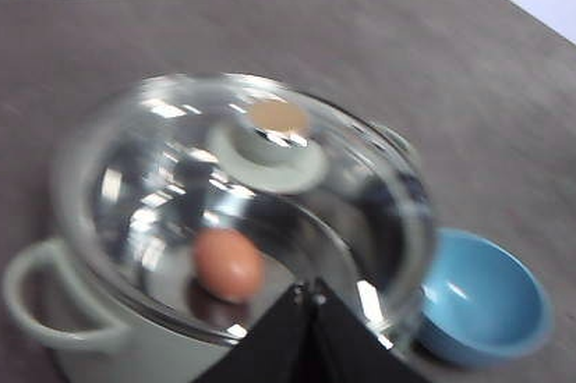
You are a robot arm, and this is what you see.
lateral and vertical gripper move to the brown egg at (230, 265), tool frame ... 54 mm left and 144 mm down
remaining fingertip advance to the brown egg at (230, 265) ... 276 mm
